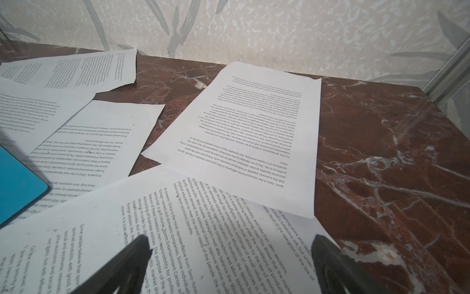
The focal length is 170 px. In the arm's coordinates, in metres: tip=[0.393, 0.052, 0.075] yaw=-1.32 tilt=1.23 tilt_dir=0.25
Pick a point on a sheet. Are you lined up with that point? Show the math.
Sheet: pixel (240, 140)
Where the gripper would land, going straight down: (227, 267)
Gap right in the picture: about 0.019 m
Gap up in the picture: about 0.143 m
Picture right, in the arm's axes = (cos(yaw), sin(yaw)) = (cos(-1.32), sin(-1.32)) = (0.248, -0.969)
Picture up, in the arm's axes = (-sin(yaw), cos(yaw)) = (0.969, 0.248)
Move = gap right * picture right + gap up * picture up = 0.019 * (0.248, -0.969) + 0.143 * (0.969, 0.248) = (0.143, 0.017) m
New position = tip + move = (0.393, 0.052) + (0.143, 0.017) = (0.536, 0.069) m
Length of the move = sqrt(0.143^2 + 0.017^2) = 0.144 m
Lined up (within 0.02 m)? 0.144 >= 0.02, so no
